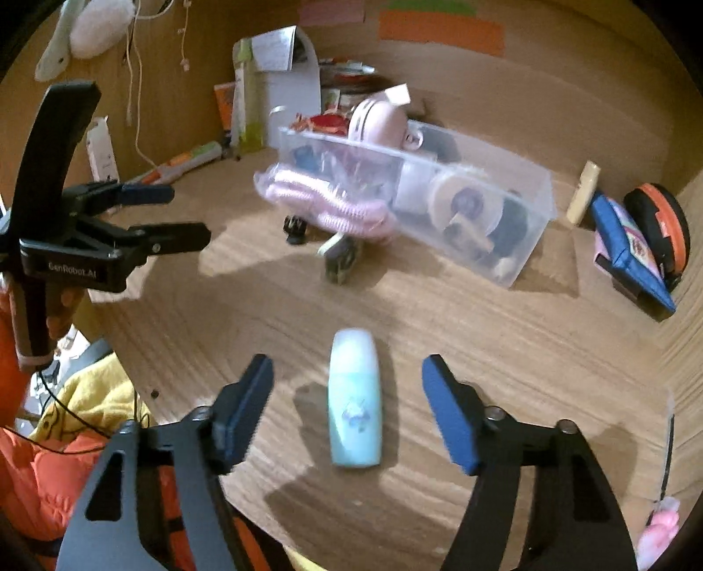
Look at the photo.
(1) Nearer to camera: the pale blue-green small bottle seen at x=355, y=403, or the wooden desk seen at x=483, y=359? Answer in JSON.
Solution: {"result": "pale blue-green small bottle"}
(2) Ignore everything else; how wide is the pale blue-green small bottle seen at x=355, y=403 in inches? Answer in JSON.
Solution: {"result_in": 1.0}
